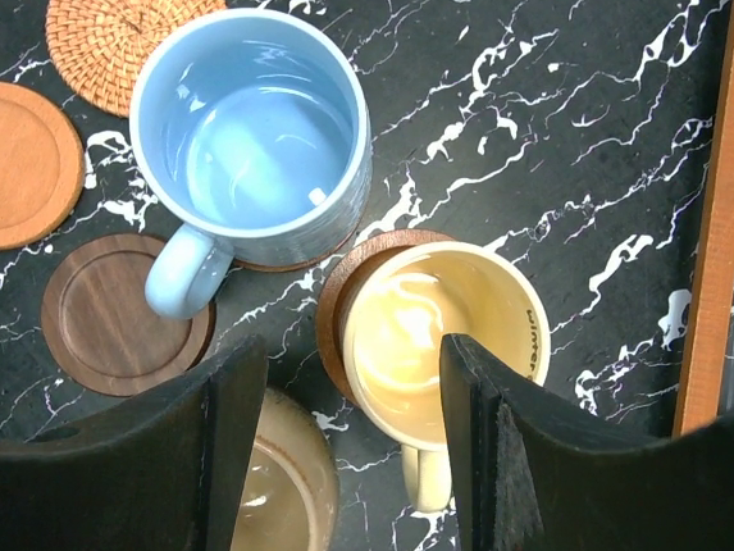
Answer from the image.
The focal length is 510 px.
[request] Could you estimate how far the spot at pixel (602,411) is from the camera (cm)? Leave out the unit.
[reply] 30.3
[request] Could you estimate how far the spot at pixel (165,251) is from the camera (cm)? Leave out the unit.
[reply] 20.2
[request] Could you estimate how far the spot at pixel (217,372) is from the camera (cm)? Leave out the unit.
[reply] 10.6
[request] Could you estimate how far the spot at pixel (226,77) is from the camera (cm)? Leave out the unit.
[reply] 23.3
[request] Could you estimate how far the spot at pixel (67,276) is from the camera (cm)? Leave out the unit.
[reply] 27.3
